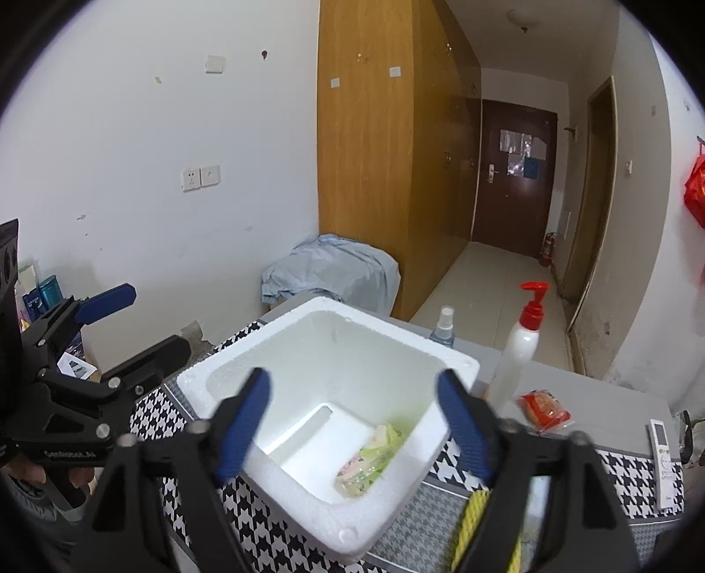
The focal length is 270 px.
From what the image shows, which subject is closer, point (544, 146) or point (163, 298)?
point (163, 298)

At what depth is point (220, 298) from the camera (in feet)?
3.86

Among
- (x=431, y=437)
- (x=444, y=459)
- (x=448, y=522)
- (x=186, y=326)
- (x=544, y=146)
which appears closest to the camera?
(x=431, y=437)

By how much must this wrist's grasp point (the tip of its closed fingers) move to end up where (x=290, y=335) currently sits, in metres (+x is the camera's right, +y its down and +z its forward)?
(-0.060, -0.003, 0.120)

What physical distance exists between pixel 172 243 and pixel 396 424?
1.05 metres

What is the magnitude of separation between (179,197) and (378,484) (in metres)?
1.13

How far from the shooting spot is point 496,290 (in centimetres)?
224.5

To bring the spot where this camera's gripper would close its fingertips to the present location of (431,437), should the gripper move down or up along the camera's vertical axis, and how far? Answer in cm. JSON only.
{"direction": "down", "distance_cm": 4.5}

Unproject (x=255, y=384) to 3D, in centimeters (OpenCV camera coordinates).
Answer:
(-3.9, 3.4, 10.0)

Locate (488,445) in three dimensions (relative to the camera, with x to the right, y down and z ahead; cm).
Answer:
(4.2, 4.5, 6.7)

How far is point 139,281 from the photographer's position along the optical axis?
0.80 m

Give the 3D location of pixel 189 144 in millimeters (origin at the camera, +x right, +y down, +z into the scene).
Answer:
(-648, -616, 794)

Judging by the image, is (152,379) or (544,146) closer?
(152,379)

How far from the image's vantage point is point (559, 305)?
1993mm

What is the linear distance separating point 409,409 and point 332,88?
1.59 metres

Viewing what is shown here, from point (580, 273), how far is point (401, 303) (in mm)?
1940

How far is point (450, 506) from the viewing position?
21.7 centimetres

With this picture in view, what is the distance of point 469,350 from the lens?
1.471 ft

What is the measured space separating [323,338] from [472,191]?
10.864ft

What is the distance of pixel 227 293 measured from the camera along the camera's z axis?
120.4 cm

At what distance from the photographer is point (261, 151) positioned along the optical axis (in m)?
1.10

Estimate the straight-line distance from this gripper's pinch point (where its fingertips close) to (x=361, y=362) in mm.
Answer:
141

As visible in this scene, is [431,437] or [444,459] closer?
[431,437]

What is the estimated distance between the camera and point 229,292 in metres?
1.22

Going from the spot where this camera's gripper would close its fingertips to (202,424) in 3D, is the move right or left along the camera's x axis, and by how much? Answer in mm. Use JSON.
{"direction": "left", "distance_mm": 52}

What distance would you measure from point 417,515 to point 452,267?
105.31 inches

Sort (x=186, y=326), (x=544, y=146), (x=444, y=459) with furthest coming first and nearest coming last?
(x=544, y=146) > (x=186, y=326) > (x=444, y=459)
